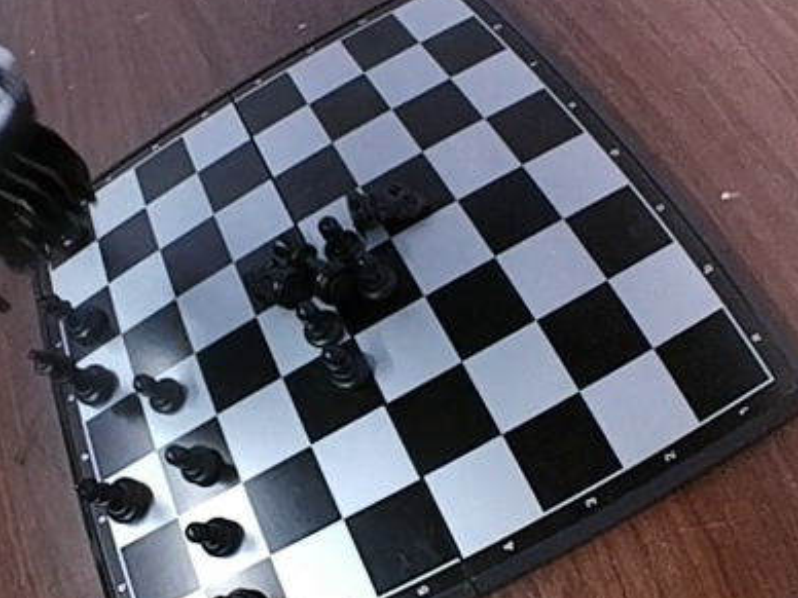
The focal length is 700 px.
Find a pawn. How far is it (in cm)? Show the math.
Position in the image: (216, 537)
Edge pixels: (186, 537), (243, 537)
Size in pixels = 243 - 186 = 57 px
Physical size ≈ 2.2 cm
Distance from the camera = focal length × physical size / size in pixels = 700 × 2.2 / 57 = 27.0 cm
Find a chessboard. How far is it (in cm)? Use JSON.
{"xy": [556, 352], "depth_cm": 24.3}
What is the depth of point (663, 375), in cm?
22.7
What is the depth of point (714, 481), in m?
0.224
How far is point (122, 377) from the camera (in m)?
0.306
